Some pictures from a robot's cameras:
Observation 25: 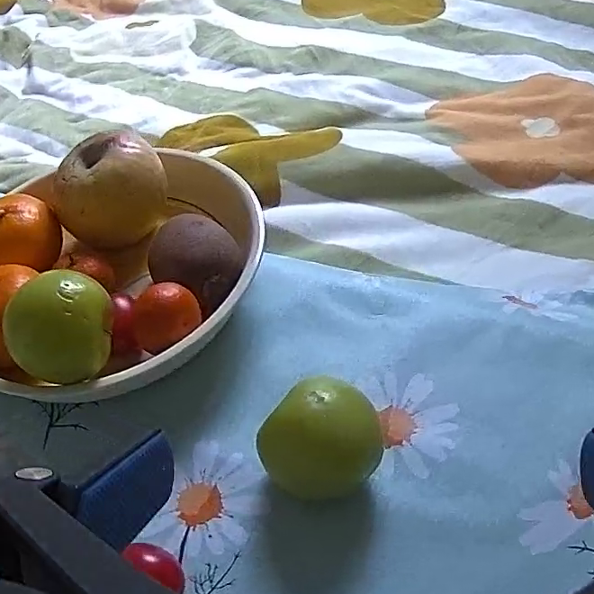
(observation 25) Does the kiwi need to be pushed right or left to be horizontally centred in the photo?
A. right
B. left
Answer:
A. right
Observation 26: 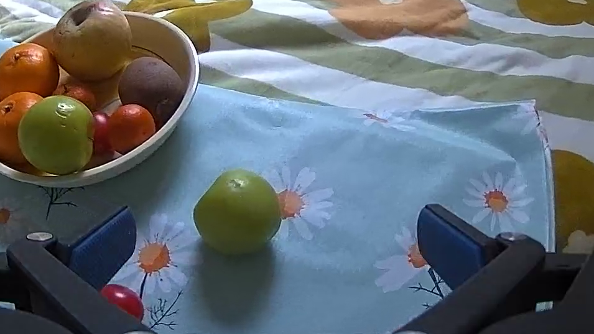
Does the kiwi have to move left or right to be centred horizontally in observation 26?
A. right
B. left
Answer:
A. right
